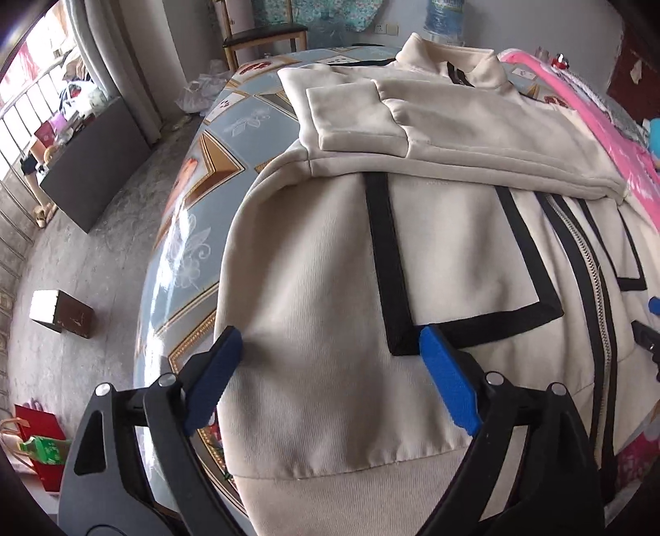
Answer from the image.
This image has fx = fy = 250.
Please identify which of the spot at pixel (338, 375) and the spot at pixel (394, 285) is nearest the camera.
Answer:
The spot at pixel (338, 375) is nearer the lens.
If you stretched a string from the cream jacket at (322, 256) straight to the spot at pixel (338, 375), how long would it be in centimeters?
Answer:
They're about 6.2 centimetres apart.
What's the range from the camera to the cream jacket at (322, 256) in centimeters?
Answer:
13.6 centimetres from the camera.
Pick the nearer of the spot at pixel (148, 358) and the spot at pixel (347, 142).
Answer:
The spot at pixel (148, 358), by the look of it.
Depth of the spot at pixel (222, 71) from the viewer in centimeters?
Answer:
111.7 centimetres.
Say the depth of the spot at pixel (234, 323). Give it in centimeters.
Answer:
About 11.8 centimetres.
